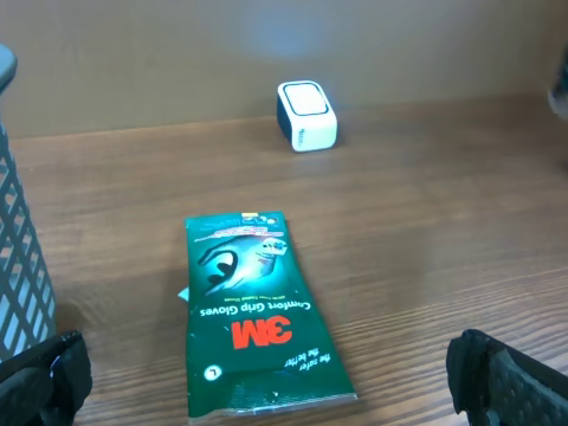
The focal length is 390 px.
measured depth of pixel 116,111	71 cm
distance from camera to pixel 555,385	7 cm
farthest of pixel 394,143 and pixel 244,249	Pixel 394,143
pixel 85,258 depth estimate	48 cm
which farther pixel 99,250 or pixel 521,26	Pixel 521,26
measured distance pixel 99,250 to pixel 85,258	2 cm
estimated 3D distance, pixel 555,385 to pixel 116,111	77 cm
